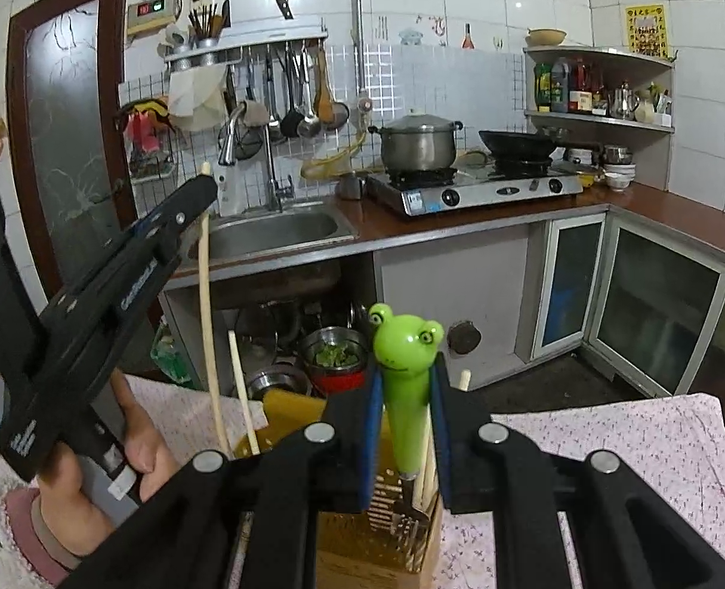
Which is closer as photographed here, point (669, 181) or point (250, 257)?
point (250, 257)

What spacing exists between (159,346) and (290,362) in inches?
19.36

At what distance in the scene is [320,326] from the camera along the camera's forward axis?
142.3cm

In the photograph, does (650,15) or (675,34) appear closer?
(675,34)

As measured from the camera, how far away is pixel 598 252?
46.89 inches

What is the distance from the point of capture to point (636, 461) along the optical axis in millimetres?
286

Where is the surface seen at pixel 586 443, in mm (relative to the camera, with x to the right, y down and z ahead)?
(241, 172, 328)

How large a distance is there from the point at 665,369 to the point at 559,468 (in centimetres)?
141.3

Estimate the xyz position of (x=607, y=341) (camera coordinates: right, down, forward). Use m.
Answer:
(1.010, 0.215, 1.283)

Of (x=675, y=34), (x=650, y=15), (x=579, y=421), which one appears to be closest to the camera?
(x=579, y=421)

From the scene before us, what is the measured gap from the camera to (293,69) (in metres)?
1.102

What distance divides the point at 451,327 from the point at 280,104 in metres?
0.980

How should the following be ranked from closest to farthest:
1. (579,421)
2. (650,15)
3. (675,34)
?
1. (579,421)
2. (675,34)
3. (650,15)

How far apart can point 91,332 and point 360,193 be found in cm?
126.1

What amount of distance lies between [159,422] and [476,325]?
1068 millimetres

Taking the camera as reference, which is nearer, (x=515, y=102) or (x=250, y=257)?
(x=250, y=257)

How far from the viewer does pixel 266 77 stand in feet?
3.623

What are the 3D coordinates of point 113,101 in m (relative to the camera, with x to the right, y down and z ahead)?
(-0.985, -0.698, 1.025)

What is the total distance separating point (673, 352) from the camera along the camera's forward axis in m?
0.938

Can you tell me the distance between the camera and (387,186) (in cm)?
108.9

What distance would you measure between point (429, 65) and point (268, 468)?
1576 mm

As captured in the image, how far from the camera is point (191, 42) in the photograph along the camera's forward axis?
0.955 meters

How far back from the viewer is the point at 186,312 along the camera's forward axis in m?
0.941
